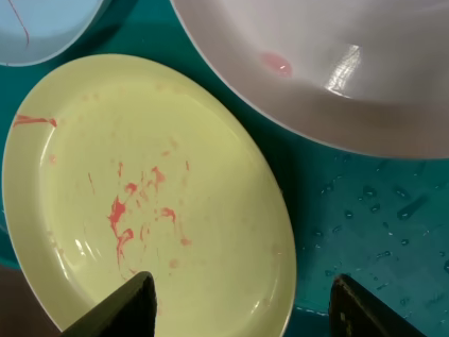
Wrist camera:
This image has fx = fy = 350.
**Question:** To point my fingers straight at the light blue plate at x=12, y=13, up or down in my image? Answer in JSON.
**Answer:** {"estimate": "up"}

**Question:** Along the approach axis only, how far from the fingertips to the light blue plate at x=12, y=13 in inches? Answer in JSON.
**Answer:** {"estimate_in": 5.6}

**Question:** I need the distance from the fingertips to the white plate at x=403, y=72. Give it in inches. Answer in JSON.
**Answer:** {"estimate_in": 3.9}

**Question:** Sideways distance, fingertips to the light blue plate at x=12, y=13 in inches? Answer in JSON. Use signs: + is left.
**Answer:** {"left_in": 5.2}

